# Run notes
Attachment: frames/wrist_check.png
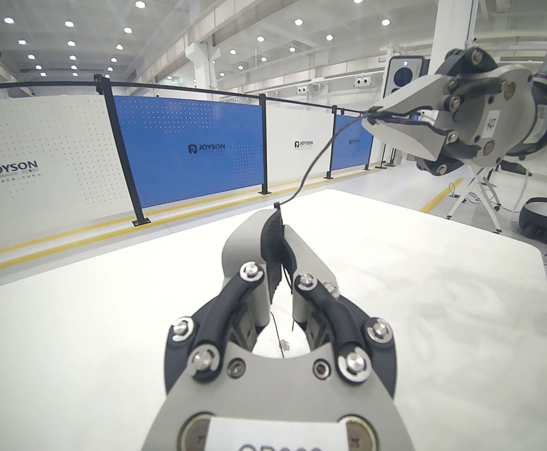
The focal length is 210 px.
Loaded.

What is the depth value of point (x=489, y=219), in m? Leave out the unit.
1.99
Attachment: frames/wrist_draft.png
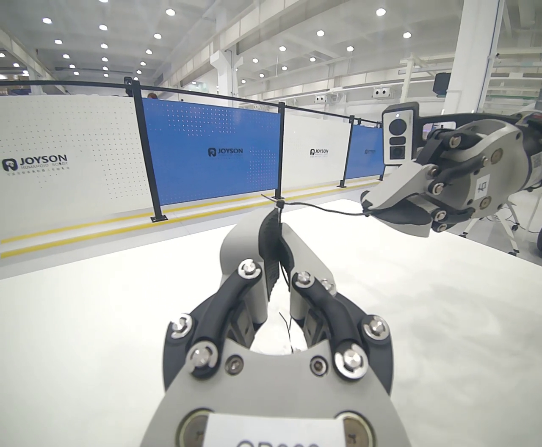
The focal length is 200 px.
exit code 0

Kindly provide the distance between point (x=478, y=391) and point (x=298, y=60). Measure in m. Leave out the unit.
6.62
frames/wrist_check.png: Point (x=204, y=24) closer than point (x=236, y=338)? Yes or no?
no
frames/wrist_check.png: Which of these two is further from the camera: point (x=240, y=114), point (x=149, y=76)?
point (x=149, y=76)
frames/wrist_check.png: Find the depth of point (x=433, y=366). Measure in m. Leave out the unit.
0.19
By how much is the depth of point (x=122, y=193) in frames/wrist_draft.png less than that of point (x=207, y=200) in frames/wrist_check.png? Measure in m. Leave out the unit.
0.82
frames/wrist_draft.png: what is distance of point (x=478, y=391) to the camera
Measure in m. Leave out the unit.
0.18
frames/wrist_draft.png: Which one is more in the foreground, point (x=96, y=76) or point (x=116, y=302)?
point (x=116, y=302)
